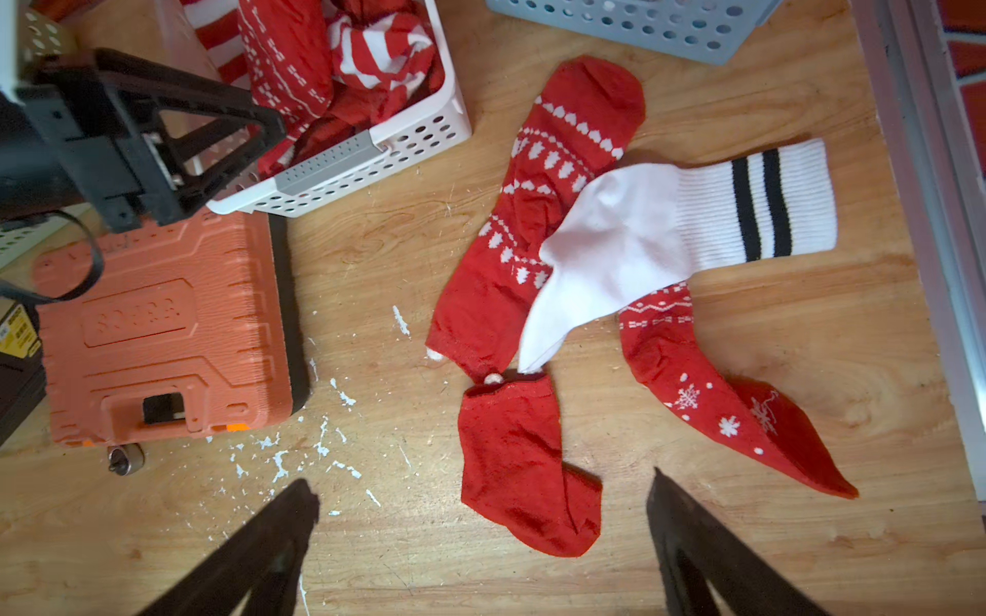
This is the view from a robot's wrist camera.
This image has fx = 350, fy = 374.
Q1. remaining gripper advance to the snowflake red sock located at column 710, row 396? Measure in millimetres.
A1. Approx. 106 mm

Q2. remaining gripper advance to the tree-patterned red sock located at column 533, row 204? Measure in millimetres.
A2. Approx. 208 mm

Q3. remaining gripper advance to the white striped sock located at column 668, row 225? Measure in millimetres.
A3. Approx. 182 mm

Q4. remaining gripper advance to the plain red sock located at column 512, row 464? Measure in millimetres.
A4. Approx. 135 mm

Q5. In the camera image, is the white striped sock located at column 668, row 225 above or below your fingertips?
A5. Above

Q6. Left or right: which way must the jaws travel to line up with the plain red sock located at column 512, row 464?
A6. Right

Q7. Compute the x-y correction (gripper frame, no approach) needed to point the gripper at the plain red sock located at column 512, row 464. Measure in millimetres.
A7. Right: 23 mm, down: 151 mm

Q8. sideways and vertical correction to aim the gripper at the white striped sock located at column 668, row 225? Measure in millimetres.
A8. Right: 132 mm, up: 22 mm

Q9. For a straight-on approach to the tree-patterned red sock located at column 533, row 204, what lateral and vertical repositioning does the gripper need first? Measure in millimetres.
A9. Right: 38 mm, up: 31 mm

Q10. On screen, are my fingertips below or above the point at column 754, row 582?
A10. Above

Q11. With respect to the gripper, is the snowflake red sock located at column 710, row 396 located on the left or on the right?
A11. Right

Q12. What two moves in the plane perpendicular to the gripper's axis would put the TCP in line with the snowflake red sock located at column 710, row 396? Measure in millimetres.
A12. Right: 141 mm, down: 58 mm

